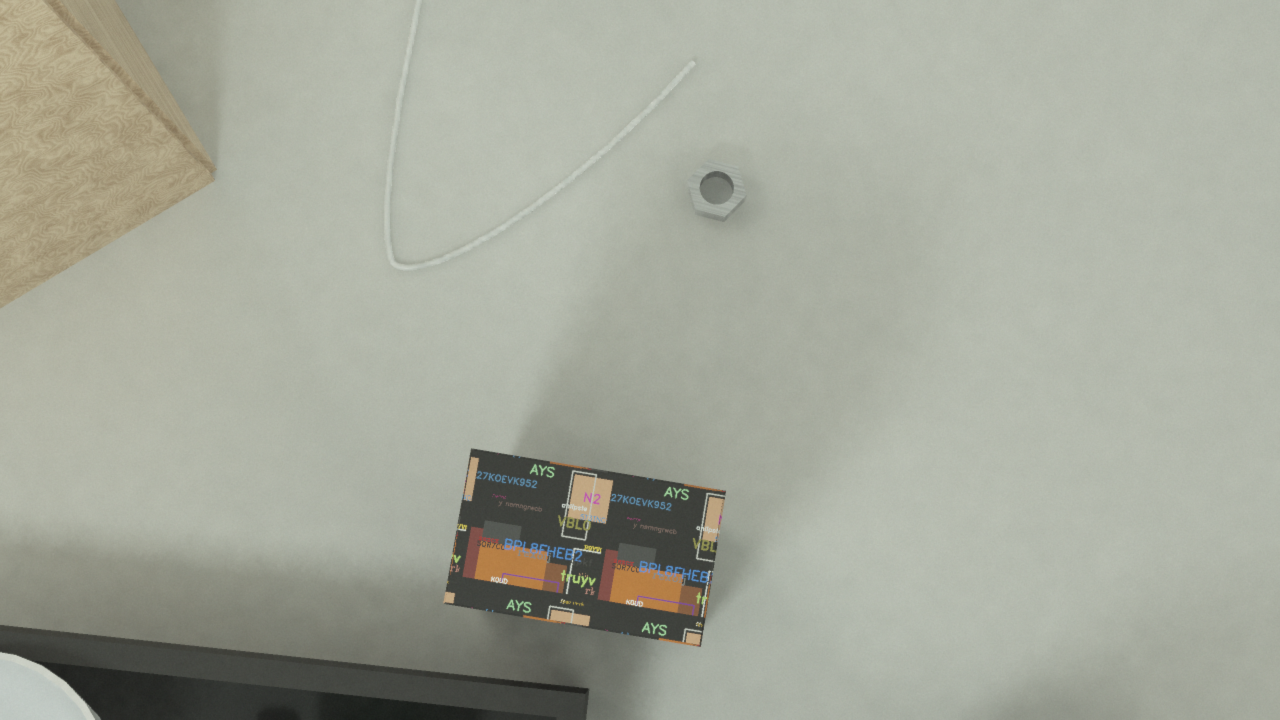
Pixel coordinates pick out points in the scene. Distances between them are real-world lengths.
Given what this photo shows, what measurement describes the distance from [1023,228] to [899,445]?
12.3 centimetres

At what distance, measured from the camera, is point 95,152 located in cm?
87.5

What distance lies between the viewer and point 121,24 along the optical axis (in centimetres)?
95.7

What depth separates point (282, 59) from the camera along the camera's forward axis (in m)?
1.010

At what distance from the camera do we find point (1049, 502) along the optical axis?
98.2cm

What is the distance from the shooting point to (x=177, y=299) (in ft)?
3.263

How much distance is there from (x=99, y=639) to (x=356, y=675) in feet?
0.403

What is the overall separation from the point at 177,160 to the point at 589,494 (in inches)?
10.97

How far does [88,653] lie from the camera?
0.899 meters

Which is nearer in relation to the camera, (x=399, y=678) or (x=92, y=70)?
(x=92, y=70)

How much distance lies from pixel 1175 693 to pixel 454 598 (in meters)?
0.374

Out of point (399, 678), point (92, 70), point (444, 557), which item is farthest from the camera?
point (444, 557)

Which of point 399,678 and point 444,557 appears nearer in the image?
point 399,678

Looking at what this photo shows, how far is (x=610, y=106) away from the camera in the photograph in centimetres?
100.7

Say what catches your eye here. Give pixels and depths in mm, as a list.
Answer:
- nut [719, 172]: 991 mm

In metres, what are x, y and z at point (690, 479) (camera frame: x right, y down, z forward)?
(0.024, 0.058, 0.984)

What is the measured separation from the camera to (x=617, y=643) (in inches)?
38.33

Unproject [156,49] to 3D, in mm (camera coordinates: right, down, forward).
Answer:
(-239, -154, 1010)
